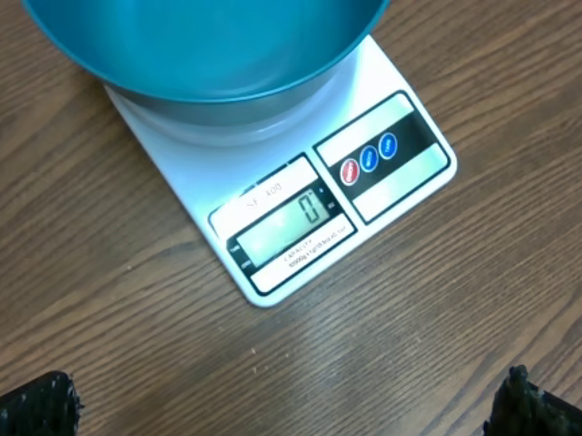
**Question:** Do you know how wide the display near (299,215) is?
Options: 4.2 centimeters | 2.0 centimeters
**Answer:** 2.0 centimeters

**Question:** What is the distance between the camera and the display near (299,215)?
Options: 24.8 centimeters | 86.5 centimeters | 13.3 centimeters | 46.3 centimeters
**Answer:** 24.8 centimeters

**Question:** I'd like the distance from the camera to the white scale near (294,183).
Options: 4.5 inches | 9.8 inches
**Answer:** 9.8 inches

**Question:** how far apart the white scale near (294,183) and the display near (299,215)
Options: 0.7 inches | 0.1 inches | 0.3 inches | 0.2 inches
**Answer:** 0.7 inches

